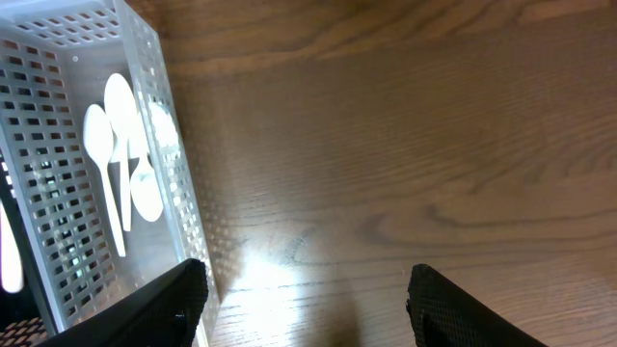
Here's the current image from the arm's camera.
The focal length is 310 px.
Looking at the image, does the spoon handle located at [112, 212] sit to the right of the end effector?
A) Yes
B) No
B
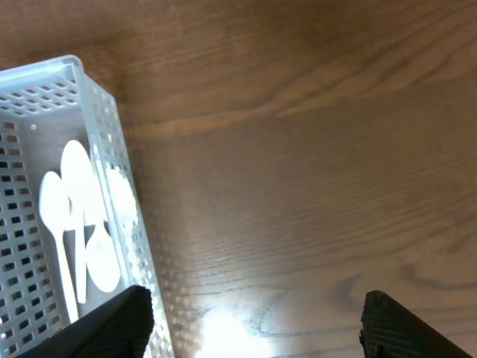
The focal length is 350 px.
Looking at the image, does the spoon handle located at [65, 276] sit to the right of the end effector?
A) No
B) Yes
A
